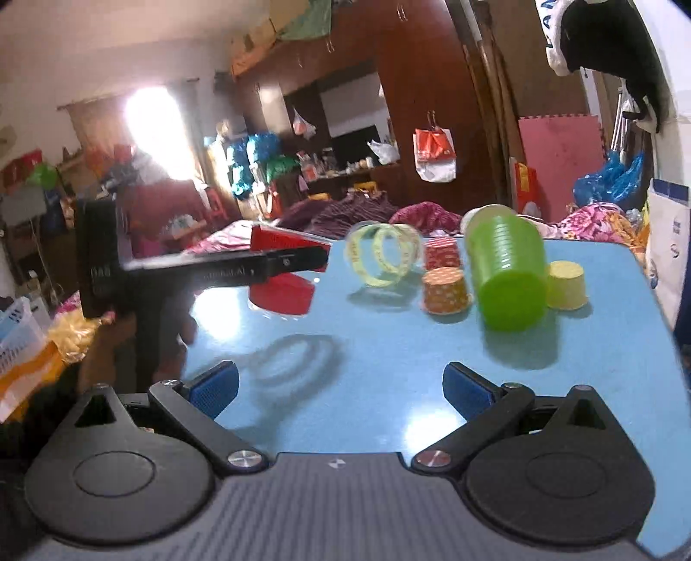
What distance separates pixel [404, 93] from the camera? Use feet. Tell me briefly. About 7 ft from the camera.
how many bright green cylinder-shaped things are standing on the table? there's one bright green cylinder on the table.
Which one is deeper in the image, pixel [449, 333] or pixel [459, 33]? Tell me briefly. My answer is pixel [459, 33].
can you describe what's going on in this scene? a gripper with two dark jaws is held over a blue tabletop in a cluttered room with a bright window and dark wooden cabinets. a few small colorful items sit on the table, and a hand on the left is holding a dark device with a long arm. bags and fabrics are piled up in the background.
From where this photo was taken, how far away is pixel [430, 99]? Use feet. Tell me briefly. 7 ft.
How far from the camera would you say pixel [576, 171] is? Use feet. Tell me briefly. The camera is 7 ft from pixel [576, 171].
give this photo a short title gripper over a cluttered room's tabletop
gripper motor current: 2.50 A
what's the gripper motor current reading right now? the gripper motor current is 2.50 A.
